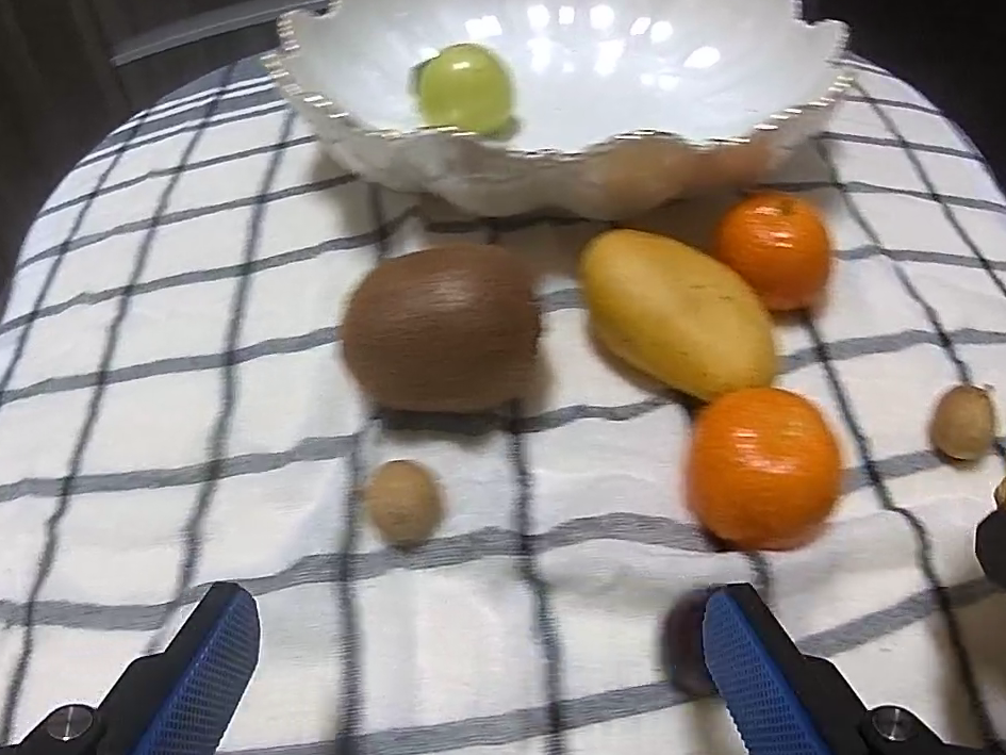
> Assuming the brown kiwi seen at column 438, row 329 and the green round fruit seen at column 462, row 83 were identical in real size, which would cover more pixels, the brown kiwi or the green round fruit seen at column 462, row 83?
the brown kiwi
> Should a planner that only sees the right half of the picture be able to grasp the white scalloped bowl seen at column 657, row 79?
yes
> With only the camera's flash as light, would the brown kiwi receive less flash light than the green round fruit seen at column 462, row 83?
no
